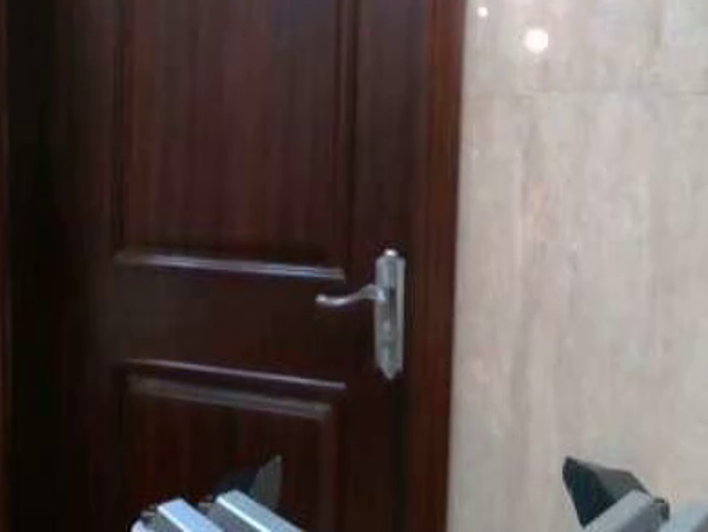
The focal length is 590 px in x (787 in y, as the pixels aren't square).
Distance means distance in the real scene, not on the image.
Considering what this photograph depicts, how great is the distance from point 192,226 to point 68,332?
0.28 m

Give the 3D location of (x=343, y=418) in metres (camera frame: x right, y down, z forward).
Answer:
(-0.018, 0.177, 0.917)

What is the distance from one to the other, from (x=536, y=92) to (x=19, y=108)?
2.648 feet

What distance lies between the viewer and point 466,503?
77.2 centimetres

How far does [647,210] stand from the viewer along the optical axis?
699 millimetres

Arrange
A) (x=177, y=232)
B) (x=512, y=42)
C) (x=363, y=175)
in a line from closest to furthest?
(x=512, y=42), (x=363, y=175), (x=177, y=232)

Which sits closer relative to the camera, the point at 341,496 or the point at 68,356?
the point at 341,496

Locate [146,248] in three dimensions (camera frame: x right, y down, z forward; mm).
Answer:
(-349, -22, 1012)

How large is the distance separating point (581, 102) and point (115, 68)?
2.454ft

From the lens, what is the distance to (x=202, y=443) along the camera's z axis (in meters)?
0.99

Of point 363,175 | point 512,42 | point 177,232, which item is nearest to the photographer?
point 512,42

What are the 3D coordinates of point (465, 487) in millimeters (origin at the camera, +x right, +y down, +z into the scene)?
(147, 221, 772)

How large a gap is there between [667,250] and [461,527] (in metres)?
0.37

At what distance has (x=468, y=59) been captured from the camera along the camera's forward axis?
0.76m

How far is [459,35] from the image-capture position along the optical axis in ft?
2.43

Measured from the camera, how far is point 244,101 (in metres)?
0.95

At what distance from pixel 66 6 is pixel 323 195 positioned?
0.52m

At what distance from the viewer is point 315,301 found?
92.6 centimetres

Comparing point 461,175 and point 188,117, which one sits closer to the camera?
point 461,175

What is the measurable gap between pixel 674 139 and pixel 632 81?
2.87 inches

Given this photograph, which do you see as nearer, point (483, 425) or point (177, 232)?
point (483, 425)

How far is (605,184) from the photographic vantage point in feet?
2.34

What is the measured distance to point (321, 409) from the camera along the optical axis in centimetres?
92.8
